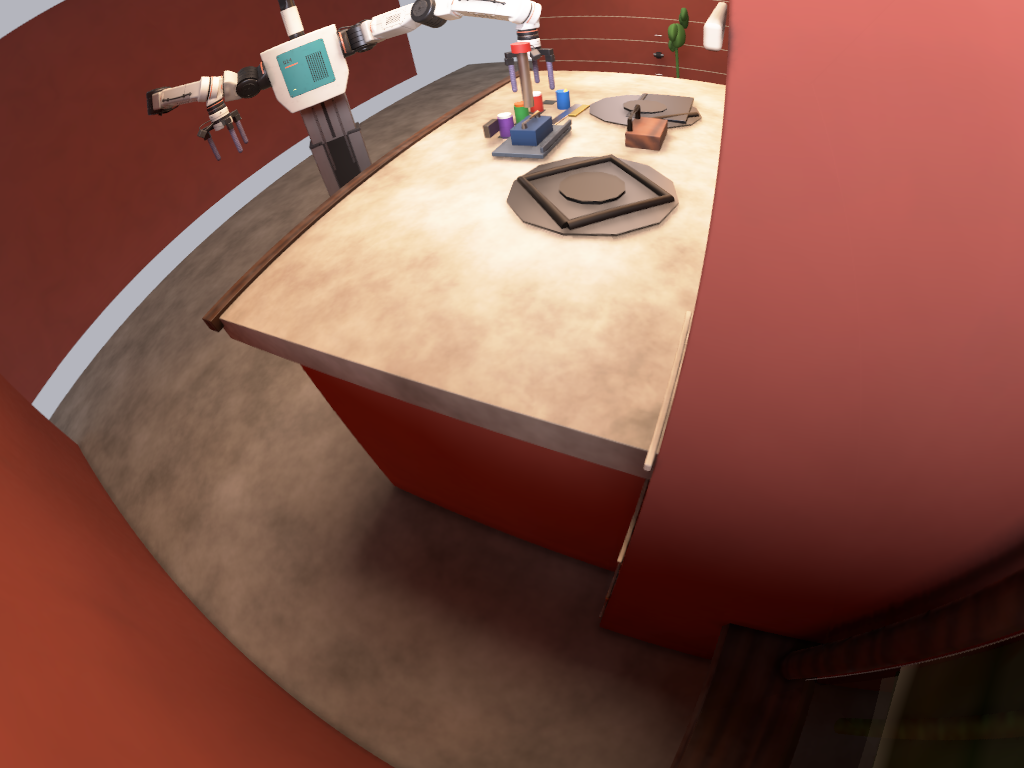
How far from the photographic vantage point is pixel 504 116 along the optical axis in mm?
1051

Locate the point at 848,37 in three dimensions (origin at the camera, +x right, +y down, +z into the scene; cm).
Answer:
(10.5, -10.8, 7.8)

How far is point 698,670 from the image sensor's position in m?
1.033

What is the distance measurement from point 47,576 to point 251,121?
17.542 feet

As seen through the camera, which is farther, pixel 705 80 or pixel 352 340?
pixel 705 80

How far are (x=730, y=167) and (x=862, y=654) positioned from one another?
562mm

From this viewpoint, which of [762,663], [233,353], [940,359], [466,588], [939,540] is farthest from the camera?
[233,353]

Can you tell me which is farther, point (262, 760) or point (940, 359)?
point (262, 760)

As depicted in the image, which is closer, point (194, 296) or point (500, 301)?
point (500, 301)

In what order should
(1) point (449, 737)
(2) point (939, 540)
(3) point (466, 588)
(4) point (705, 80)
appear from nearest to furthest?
(2) point (939, 540)
(1) point (449, 737)
(3) point (466, 588)
(4) point (705, 80)

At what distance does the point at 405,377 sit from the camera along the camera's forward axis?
60.3 cm

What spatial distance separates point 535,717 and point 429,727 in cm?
32.0

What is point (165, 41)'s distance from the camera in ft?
8.388

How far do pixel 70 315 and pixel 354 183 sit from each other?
4225 mm

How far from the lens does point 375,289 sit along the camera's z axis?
0.741m

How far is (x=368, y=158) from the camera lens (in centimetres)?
181.3

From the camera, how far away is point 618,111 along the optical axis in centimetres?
115.0

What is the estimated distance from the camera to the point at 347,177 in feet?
6.042

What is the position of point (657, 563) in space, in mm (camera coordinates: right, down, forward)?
(181, 224, 502)

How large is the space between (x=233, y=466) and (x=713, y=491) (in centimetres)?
201.8

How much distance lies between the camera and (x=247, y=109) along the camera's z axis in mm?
3876

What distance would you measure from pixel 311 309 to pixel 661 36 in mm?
5449

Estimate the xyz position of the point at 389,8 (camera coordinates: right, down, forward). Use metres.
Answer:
(-1.928, -5.911, 5.025)
